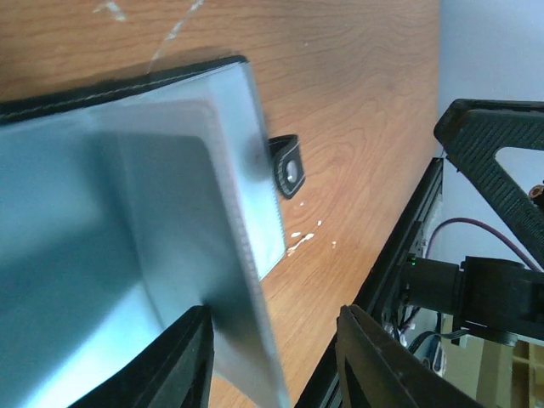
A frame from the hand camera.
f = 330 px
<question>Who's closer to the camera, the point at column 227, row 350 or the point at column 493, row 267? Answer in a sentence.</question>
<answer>Looking at the point at column 227, row 350 and the point at column 493, row 267, what sits nearer the lens is the point at column 227, row 350.</answer>
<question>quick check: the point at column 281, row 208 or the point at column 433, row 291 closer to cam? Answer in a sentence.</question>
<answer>Between the point at column 281, row 208 and the point at column 433, row 291, the lens is nearest to the point at column 281, row 208.</answer>
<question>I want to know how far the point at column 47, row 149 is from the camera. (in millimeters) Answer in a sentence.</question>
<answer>The depth of the point at column 47, row 149 is 89 mm.</answer>
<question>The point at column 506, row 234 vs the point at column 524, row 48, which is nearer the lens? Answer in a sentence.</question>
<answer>Weighing the point at column 506, row 234 against the point at column 524, row 48 for camera distance, the nearer is the point at column 524, row 48.</answer>
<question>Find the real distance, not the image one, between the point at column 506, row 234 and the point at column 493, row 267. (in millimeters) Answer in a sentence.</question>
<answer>As the crow flies, the point at column 506, row 234 to the point at column 493, row 267 is 368 mm.</answer>
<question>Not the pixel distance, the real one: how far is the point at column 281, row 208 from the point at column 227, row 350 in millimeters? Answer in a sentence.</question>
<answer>Measured point to point, the point at column 281, row 208 and the point at column 227, row 350 are 99 mm apart.</answer>
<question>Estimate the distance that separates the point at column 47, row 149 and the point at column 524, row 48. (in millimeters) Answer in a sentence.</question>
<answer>distance from the point at column 47, row 149 to the point at column 524, row 48 is roughly 650 mm</answer>
